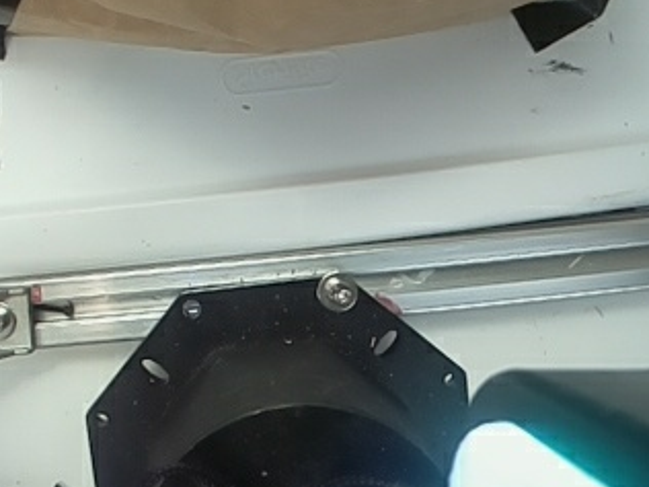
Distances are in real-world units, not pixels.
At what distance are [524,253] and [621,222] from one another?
0.139 feet

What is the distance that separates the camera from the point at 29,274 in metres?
0.28

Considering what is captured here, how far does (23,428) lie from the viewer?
0.924ft

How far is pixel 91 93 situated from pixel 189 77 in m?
0.04

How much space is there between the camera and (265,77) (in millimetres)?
287

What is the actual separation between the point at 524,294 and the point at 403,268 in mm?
51

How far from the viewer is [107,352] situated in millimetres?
285

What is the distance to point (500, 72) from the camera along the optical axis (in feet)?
0.98

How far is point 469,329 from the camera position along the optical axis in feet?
0.99

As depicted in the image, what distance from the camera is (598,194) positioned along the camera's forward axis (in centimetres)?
30.3

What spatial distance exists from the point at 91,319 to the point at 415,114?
0.534ft

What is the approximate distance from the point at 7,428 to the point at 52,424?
21 mm

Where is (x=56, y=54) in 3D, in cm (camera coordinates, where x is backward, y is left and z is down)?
(-27.5, 11.4, -8.2)

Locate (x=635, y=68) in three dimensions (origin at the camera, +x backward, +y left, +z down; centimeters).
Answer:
(-30.5, -13.2, -7.4)

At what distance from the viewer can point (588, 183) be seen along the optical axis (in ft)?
0.99

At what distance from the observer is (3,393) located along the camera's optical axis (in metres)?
0.28

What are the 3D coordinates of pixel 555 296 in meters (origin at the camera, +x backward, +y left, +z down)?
(-0.304, -0.096, 0.022)

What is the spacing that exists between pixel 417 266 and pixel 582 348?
0.08 meters
